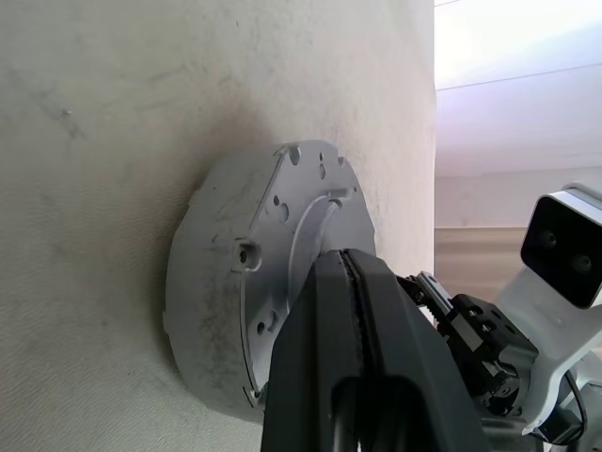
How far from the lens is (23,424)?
6.8 centimetres

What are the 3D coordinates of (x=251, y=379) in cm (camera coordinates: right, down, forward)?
(-1.1, 3.5, 8.7)

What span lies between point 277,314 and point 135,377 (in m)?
0.037

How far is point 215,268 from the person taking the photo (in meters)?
0.088

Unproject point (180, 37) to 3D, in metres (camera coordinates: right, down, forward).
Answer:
(-0.033, -0.053, 0.102)

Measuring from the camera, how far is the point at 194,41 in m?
0.107

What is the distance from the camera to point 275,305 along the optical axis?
9.3cm

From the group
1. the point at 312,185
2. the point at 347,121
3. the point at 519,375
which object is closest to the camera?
the point at 312,185

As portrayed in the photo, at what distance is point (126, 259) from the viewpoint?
0.282 feet

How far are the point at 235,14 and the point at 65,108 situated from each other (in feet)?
0.246

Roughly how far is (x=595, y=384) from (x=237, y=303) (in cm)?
23.3

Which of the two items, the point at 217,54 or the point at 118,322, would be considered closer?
the point at 118,322

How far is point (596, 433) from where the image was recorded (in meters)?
0.203

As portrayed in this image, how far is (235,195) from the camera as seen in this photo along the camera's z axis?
9.7cm

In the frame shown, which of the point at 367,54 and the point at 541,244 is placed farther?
the point at 367,54

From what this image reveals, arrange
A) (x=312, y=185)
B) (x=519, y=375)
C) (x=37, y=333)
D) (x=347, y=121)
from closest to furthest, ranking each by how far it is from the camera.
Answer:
(x=37, y=333) → (x=312, y=185) → (x=519, y=375) → (x=347, y=121)

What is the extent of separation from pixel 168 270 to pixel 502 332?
0.150 meters

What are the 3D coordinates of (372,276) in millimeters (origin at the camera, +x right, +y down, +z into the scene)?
(16, 10, 81)

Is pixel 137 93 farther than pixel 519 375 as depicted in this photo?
No

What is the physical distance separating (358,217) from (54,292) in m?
0.106

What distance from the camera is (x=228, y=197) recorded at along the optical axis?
0.318 feet

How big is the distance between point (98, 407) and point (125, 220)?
0.137ft

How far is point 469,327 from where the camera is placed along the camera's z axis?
6.81 inches
